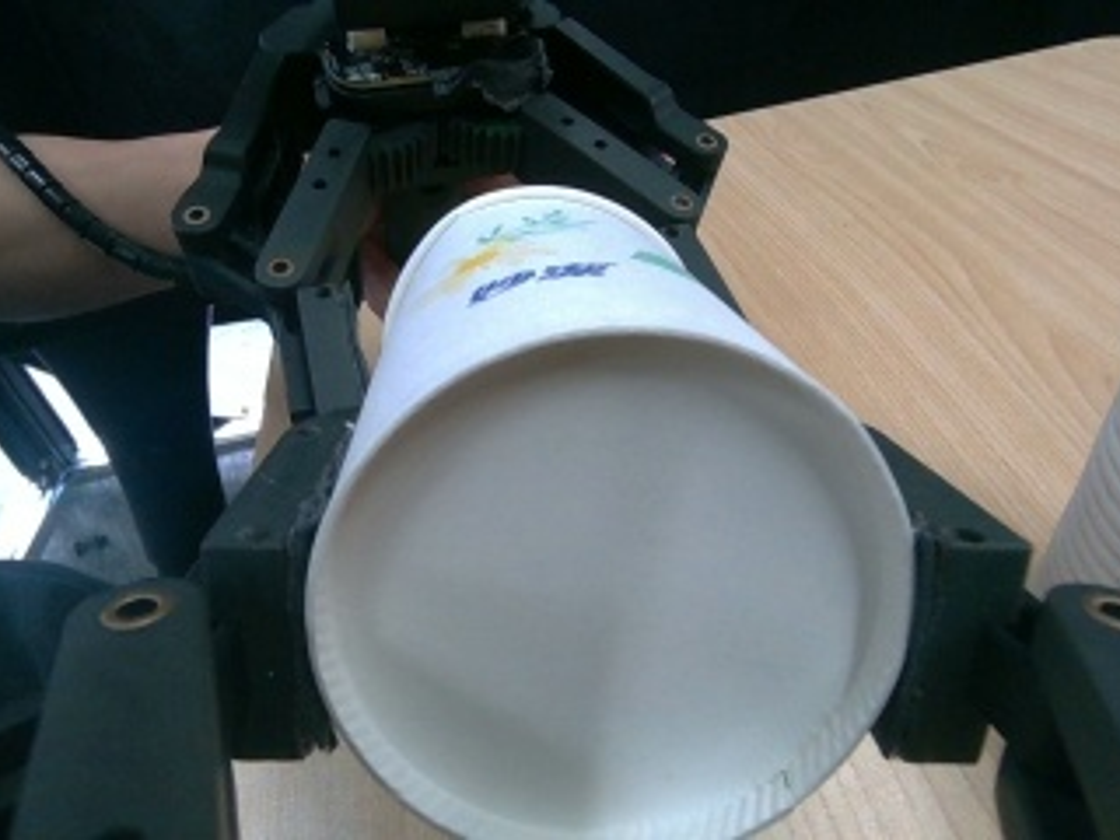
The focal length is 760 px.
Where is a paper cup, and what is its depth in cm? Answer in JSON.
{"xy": [607, 579], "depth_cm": 7.3}
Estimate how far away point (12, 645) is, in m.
0.307
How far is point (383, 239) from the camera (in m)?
0.210
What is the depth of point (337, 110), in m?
0.166
